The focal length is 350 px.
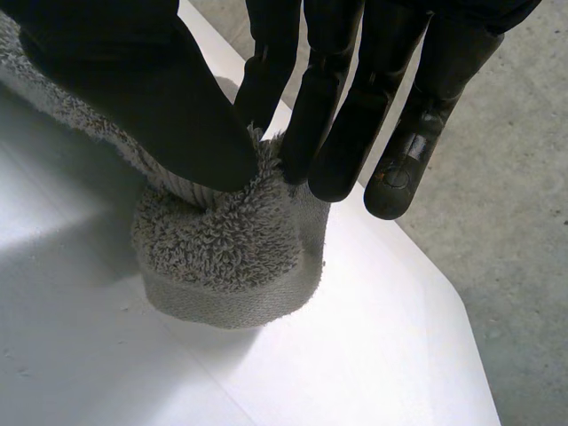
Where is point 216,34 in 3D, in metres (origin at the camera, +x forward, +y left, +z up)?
(0.653, 0.122, 0.331)

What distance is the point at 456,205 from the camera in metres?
0.619

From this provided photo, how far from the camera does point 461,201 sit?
2.018ft

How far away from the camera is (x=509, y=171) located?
1.898 feet

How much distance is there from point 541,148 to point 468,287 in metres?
0.270

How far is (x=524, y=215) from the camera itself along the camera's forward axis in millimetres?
590

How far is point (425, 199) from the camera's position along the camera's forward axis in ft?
2.074

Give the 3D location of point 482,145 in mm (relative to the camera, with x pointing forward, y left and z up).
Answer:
(580, -337, 107)

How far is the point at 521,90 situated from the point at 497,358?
0.493m

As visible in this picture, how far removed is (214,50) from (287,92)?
0.155 meters

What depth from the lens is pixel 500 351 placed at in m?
0.666

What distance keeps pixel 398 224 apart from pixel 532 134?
0.839ft

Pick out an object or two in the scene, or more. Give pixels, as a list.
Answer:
- bunched towel [222,257]
- table [355,355]

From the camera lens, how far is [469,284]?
64.9cm

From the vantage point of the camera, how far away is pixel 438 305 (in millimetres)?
496
